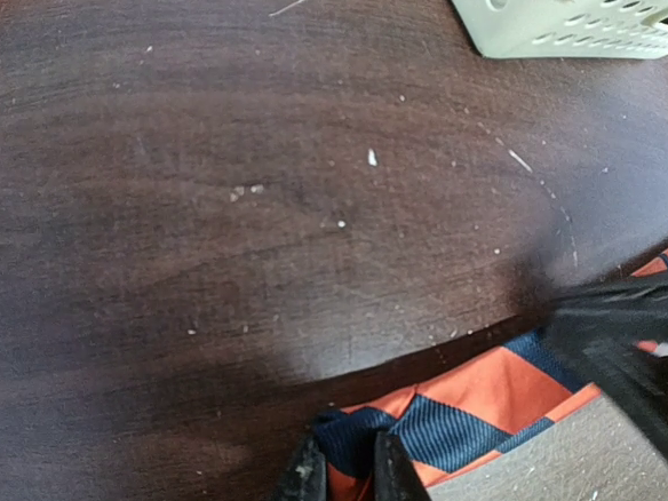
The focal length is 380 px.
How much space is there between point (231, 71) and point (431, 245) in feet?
0.251

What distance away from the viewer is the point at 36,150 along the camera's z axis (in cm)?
7.8

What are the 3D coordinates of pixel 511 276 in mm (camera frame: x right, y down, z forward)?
(60, 9, 121)

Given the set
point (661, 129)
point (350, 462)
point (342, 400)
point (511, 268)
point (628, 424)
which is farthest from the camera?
point (661, 129)

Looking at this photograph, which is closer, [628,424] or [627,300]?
[627,300]

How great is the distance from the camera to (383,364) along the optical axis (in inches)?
4.09

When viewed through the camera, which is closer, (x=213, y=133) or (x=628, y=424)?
(x=213, y=133)

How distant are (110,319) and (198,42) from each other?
7.8 cm

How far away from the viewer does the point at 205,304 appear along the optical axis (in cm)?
9.0

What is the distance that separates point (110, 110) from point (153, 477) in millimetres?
97

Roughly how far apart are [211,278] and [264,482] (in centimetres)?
5.7

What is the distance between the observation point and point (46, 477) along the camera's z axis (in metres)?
0.071

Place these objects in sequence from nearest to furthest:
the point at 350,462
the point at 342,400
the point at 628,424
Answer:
the point at 350,462 < the point at 342,400 < the point at 628,424

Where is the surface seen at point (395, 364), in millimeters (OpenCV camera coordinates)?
(17, 32, 105)

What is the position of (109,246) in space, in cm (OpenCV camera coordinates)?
(-5.5, -0.1, 8.4)

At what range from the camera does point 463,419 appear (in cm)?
10.1

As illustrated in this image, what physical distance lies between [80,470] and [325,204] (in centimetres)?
9.9

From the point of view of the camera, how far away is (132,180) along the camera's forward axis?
0.284ft

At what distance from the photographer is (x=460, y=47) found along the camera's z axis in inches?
4.83

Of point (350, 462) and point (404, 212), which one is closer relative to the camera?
point (350, 462)

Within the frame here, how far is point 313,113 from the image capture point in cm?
10.3

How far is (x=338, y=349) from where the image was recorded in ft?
0.328

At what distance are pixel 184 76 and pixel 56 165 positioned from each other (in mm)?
42
